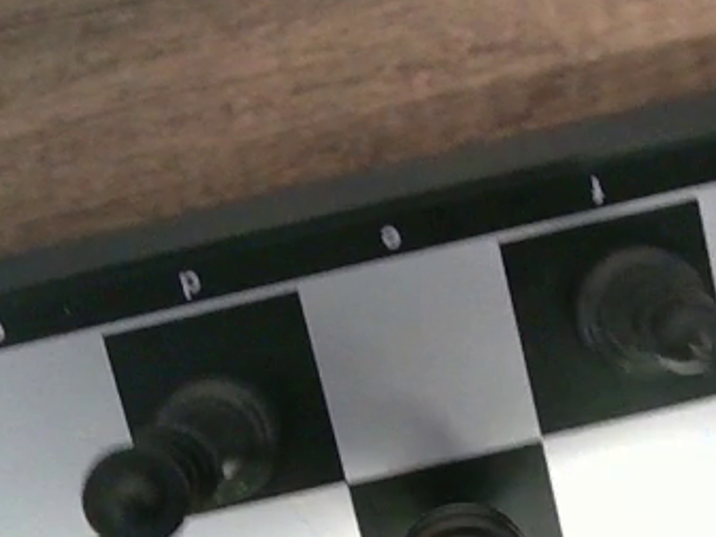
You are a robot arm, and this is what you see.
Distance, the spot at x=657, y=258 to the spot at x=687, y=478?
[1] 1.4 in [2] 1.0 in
[1]

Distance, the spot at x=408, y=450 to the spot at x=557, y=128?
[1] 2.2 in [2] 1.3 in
[1]

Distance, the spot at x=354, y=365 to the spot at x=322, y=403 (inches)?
0.3 in

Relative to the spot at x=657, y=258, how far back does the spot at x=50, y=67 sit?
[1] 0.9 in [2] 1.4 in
[2]

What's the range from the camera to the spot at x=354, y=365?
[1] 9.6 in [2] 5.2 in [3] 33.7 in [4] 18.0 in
[2]

